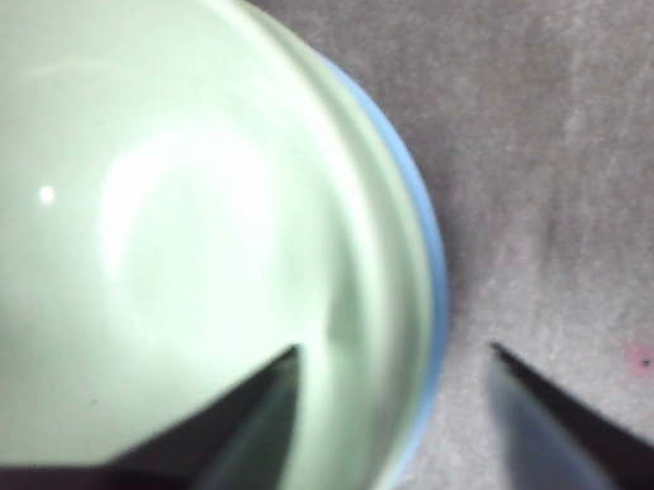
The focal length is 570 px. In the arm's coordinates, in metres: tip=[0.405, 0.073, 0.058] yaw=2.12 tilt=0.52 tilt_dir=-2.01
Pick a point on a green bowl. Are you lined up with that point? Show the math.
Green bowl: pixel (197, 207)
Where the gripper would land: (395, 357)
Gap right in the image ≈ -0.073 m
Gap up in the image ≈ 0.040 m
Image right, in the arm's axes = (cos(yaw), sin(yaw)) = (cos(2.12), sin(2.12)) = (-0.522, 0.853)
Image up, in the arm's axes = (-sin(yaw), cos(yaw)) = (-0.853, -0.522)
Move = gap right * image right + gap up * image up = -0.073 * (-0.522, 0.853) + 0.040 * (-0.853, -0.522) = (0.004, -0.083) m
Goal = tip + move = (0.405, 0.073) + (0.004, -0.083) = (0.409, -0.010) m
Distance to move = sqrt(0.004^2 + (-0.083)^2) = 0.083 m
Lined up (within 0.02 m)? 0.083 >= 0.02, so no
